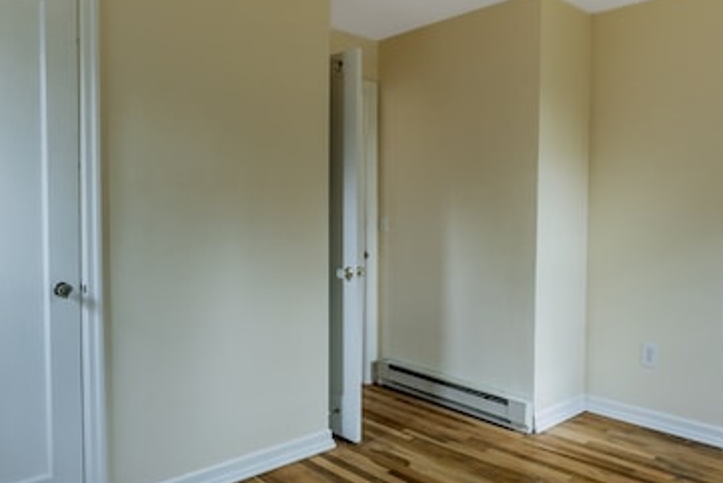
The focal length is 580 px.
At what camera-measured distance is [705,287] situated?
3.06 meters

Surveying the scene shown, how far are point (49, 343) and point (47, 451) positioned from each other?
0.40 meters

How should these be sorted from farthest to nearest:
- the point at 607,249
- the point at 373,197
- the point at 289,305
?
the point at 373,197
the point at 607,249
the point at 289,305

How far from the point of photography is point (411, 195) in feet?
13.0

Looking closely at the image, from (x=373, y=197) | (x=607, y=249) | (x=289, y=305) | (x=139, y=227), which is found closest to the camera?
(x=139, y=227)

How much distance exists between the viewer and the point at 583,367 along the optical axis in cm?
361

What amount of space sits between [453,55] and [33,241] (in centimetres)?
255

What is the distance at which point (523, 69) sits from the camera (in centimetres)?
321

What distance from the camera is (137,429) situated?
245cm

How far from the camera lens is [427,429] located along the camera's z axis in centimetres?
336

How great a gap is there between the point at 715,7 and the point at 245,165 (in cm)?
259

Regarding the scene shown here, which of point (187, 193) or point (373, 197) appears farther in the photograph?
point (373, 197)

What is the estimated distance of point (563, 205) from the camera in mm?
3374

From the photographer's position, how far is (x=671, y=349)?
126 inches

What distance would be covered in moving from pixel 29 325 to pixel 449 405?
96.4 inches

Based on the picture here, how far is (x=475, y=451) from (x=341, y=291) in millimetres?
1102

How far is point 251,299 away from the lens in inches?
109

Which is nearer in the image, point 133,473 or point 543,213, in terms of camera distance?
point 133,473

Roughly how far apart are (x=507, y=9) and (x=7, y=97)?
2523 mm

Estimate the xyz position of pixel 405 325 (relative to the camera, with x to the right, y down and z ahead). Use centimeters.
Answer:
(32, 58, 404)

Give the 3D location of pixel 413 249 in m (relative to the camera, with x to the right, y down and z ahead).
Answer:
(0.37, 0.05, 3.96)

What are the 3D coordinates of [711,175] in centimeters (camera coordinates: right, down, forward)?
(189, -36, 301)

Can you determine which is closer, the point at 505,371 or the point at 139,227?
the point at 139,227
